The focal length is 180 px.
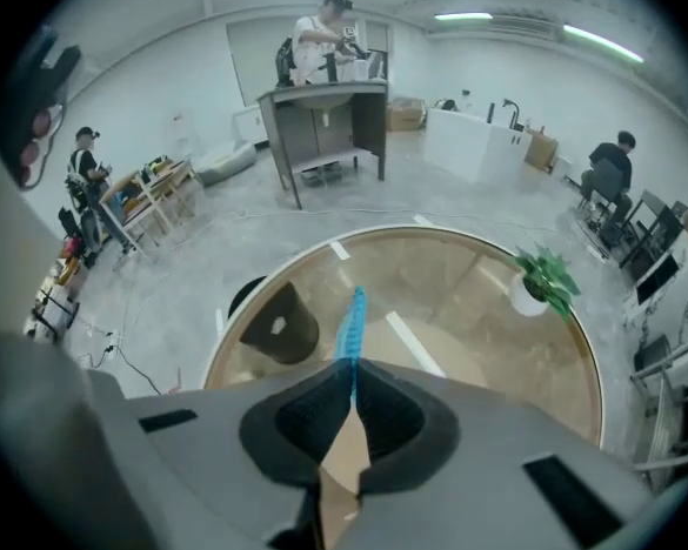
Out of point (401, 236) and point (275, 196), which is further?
point (275, 196)

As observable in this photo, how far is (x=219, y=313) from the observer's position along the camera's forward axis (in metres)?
0.736

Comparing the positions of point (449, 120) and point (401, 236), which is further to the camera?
point (449, 120)

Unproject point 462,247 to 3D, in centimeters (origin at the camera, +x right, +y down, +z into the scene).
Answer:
(21.5, -5.0, 28.1)

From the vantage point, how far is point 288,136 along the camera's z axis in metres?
1.128

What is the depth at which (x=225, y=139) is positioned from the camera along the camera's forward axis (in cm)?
236.4

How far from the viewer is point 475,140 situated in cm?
102.5

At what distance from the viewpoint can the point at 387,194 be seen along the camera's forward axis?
1.187 m

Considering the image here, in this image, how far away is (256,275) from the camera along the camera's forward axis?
0.846 metres

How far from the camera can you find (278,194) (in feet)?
4.471

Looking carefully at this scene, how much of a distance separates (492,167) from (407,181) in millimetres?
886

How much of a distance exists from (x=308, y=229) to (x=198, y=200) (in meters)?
1.731

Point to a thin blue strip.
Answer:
(353, 322)

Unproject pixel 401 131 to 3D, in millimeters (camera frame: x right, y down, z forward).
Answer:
(1029, -2662, 2636)

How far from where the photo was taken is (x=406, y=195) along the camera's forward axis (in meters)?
1.165

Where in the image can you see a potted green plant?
(541, 280)

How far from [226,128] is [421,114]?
11.541ft

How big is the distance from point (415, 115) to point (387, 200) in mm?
2920

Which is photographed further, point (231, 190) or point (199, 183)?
point (199, 183)
